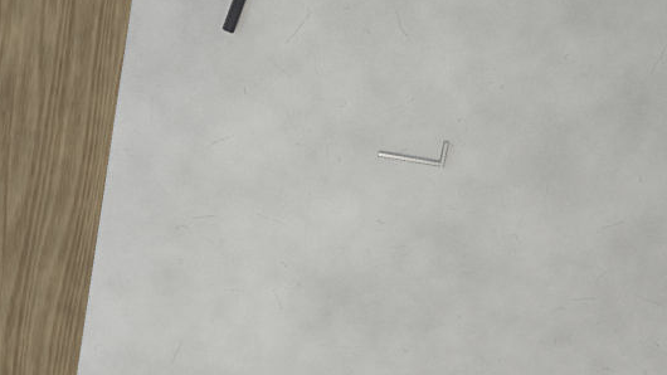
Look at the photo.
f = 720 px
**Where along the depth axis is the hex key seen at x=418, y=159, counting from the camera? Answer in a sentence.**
I'd say 16 inches.

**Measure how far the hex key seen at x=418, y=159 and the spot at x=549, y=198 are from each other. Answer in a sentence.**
I'd say 3 inches.

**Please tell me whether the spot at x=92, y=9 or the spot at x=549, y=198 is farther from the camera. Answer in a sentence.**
The spot at x=92, y=9 is the farther one.

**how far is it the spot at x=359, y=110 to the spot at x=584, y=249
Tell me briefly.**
Roughly 6 inches in a straight line.

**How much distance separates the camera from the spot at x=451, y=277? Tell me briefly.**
17 inches.

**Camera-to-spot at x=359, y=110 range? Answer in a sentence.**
The camera is 16 inches from the spot at x=359, y=110.

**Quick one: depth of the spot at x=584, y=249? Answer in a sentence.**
It's roughly 16 inches from the lens.

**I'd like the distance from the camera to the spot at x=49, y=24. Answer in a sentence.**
The spot at x=49, y=24 sits about 42 inches away.

